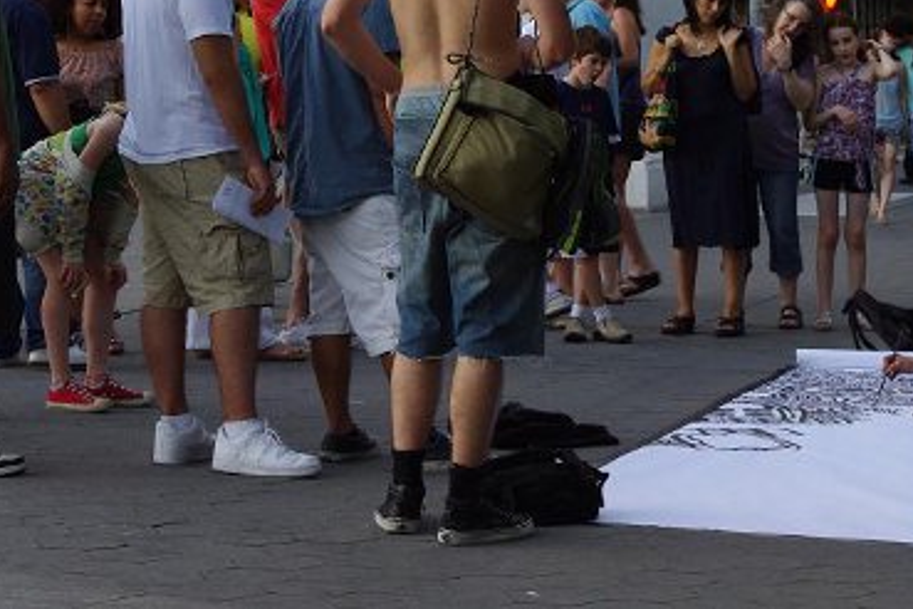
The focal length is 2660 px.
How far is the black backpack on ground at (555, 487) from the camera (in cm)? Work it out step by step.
Endpoints: (489, 475), (607, 475)
Physical size ≈ 34.8 cm
Size in the image = 607 - 489 = 118 px
Distance from the camera = focal length × physical size / size in the image = 2660 × 34.8 / 118 = 784.5 cm
